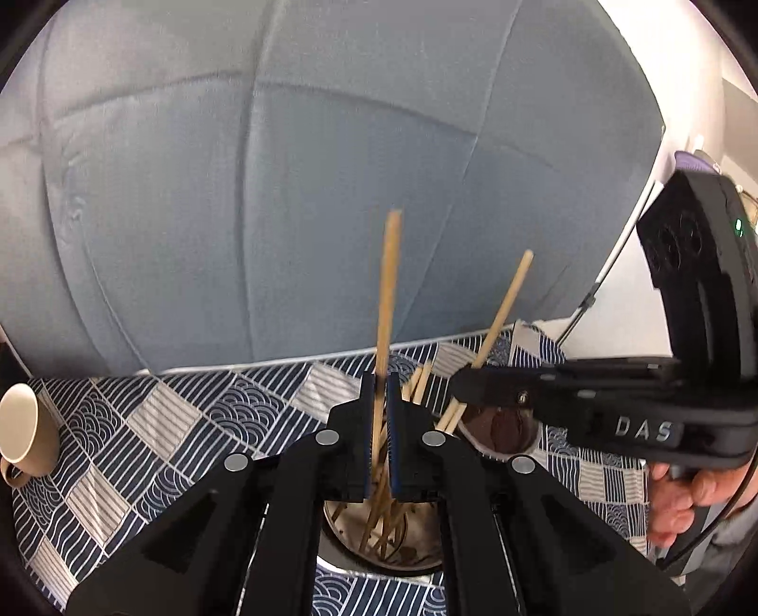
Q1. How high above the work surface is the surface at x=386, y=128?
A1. 29.3 cm.

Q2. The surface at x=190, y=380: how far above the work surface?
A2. 0.0 cm.

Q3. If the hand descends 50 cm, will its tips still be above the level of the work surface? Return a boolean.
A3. False.

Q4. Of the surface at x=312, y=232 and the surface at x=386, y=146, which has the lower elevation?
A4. The surface at x=312, y=232.

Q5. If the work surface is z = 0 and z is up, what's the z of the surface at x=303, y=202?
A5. 21.9 cm.

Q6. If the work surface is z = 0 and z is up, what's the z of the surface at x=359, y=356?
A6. 0.0 cm.

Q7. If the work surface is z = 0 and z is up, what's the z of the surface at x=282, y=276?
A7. 14.0 cm.

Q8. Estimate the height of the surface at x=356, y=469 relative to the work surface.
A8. 23.8 cm.

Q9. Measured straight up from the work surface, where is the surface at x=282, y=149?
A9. 26.4 cm.

